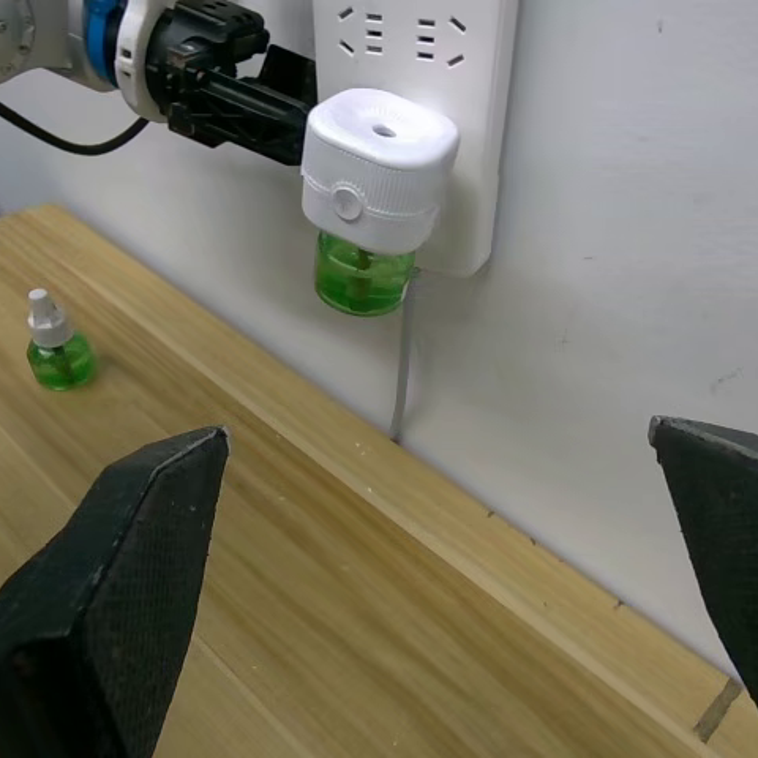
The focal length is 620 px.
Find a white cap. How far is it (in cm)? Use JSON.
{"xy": [381, 150], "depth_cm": 23.8}
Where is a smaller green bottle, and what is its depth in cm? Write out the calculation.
Location: (62, 359)
Edge pixels: (28, 353), (73, 330)
Apparent span = sqrt((73 - 28)^2 + (353 - 330)^2) = 51 px
Physical span ≈ 3.6 cm
Distance from the camera = focal length * physical span / apparent span = 620 * 3.6 / 51 = 43.8 cm
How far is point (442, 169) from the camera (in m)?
0.253
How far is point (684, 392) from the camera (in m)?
0.295
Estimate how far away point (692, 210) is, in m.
0.251
